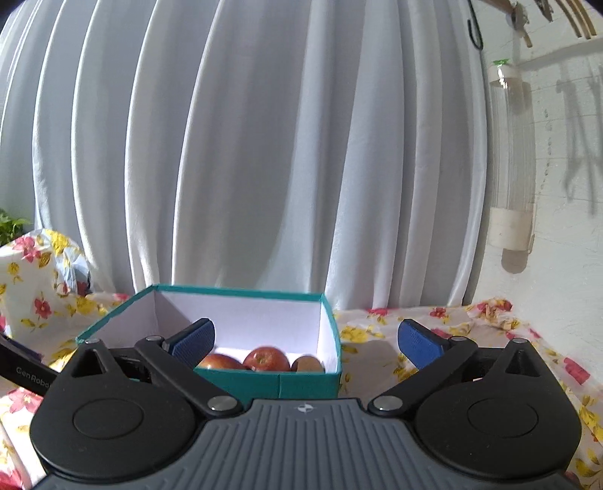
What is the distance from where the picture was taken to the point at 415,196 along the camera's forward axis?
0.578m

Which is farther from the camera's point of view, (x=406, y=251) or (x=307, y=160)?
(x=406, y=251)

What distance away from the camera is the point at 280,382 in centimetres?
22.6

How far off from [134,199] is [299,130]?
1.228 feet

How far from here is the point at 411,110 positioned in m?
0.533

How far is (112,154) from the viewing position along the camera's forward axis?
511 millimetres

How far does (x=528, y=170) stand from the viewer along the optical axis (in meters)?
0.440

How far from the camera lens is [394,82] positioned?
505mm

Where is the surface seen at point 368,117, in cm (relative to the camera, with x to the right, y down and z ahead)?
(13.4, -28.4, 53.0)

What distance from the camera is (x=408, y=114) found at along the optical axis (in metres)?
0.536

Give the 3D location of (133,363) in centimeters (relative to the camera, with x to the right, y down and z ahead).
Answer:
(-5.5, 3.5, 7.3)

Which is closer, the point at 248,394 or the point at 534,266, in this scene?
the point at 248,394

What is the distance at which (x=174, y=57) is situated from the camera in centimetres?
44.9

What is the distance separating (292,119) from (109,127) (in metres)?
0.429

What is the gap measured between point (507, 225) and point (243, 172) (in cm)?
54.7

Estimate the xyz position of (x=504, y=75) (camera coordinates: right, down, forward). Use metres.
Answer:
(0.425, -0.378, 0.392)

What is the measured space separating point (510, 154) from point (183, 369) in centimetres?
69.3

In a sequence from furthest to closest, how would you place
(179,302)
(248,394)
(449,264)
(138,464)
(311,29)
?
(449,264), (311,29), (179,302), (248,394), (138,464)

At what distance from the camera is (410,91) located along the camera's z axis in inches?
20.56

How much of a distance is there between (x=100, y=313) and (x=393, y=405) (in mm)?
590

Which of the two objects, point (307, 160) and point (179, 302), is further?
point (307, 160)

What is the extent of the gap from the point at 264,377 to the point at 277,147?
46.2 centimetres

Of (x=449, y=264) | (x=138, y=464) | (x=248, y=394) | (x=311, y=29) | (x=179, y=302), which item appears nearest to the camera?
(x=138, y=464)
